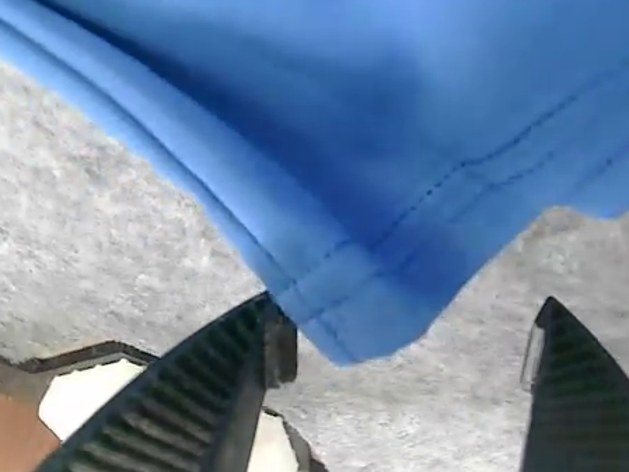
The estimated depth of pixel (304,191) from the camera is 14.5 centimeters.
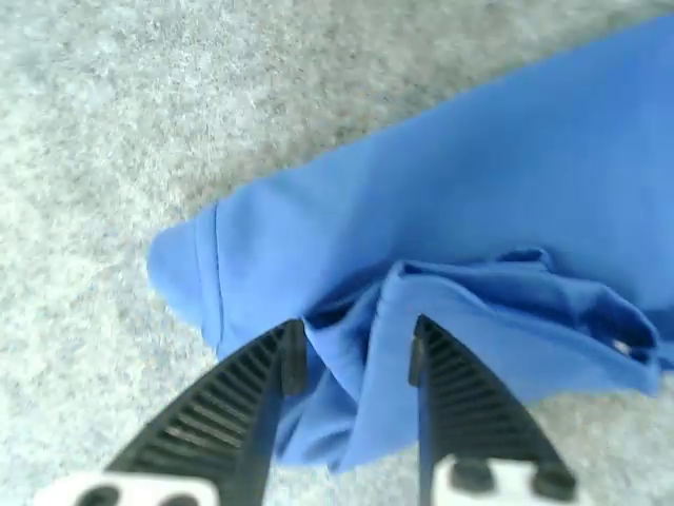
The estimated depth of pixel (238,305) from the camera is 16.5 centimeters.
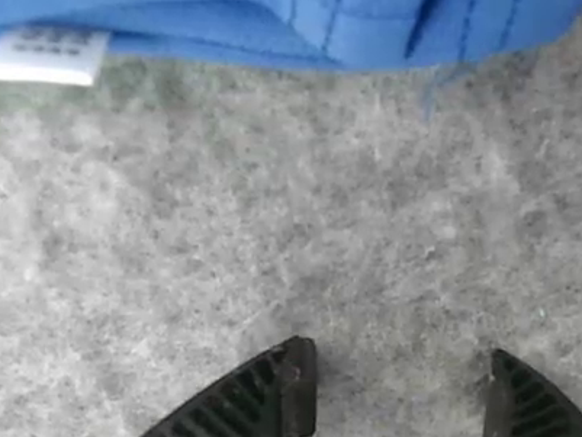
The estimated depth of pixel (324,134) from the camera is 11.2 centimeters.
